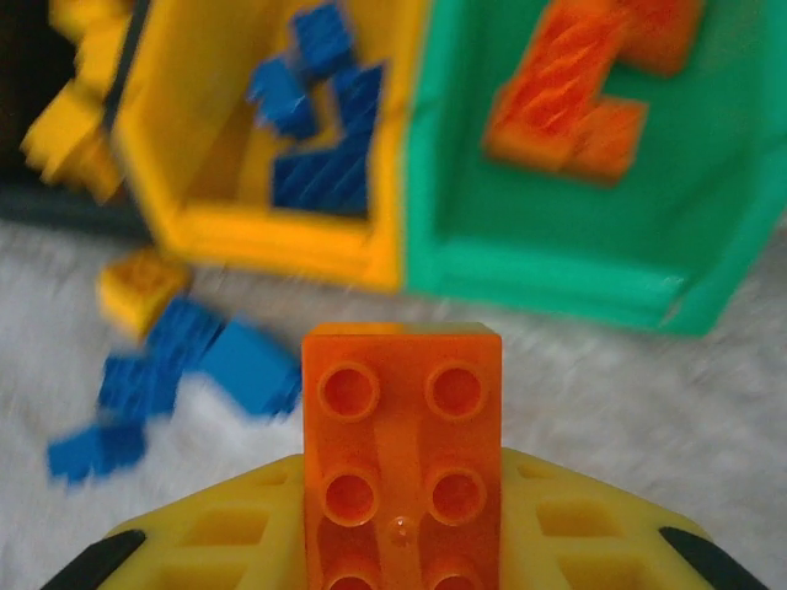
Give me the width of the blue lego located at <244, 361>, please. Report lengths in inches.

approximately 1.2 in

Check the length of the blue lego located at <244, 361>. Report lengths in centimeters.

approximately 4.8 cm

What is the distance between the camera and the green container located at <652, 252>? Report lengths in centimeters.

approximately 21.7 cm

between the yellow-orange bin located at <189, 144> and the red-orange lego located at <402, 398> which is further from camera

the yellow-orange bin

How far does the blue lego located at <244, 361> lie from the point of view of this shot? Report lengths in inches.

approximately 8.6 in

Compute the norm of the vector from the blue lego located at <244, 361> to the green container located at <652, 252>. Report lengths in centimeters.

approximately 19.2 cm

